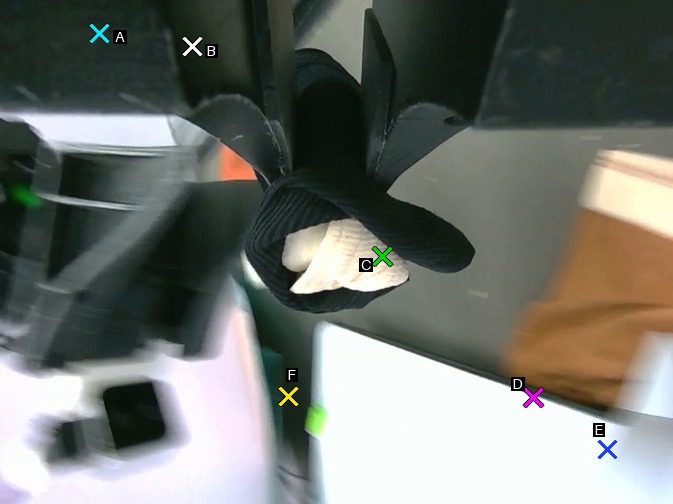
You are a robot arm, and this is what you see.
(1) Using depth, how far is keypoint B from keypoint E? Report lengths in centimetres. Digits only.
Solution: 31.5
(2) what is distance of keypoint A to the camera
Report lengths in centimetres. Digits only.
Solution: 2.9
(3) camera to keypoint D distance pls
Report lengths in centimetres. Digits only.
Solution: 28.3
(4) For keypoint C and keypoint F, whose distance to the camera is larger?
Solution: keypoint F
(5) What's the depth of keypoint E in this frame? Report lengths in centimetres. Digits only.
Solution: 25.2
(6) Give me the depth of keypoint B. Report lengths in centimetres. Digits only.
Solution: 4.2
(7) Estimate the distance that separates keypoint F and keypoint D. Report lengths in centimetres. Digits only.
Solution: 40.1
